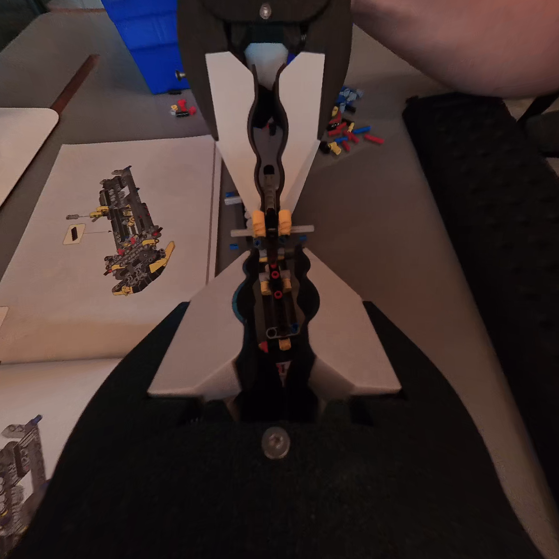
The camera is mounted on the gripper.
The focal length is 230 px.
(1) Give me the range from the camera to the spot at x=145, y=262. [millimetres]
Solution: 215 millimetres.
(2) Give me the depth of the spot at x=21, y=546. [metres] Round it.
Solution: 0.04 metres.
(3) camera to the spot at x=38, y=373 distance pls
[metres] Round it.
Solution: 0.16 metres.
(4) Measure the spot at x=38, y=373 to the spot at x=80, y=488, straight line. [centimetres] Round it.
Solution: 17 centimetres.
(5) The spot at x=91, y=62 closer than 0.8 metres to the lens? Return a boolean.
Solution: True
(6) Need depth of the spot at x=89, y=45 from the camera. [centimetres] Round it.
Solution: 39 centimetres.
